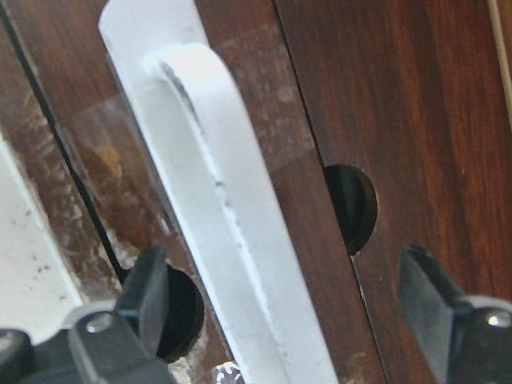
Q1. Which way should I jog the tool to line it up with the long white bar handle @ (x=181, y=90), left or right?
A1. Left

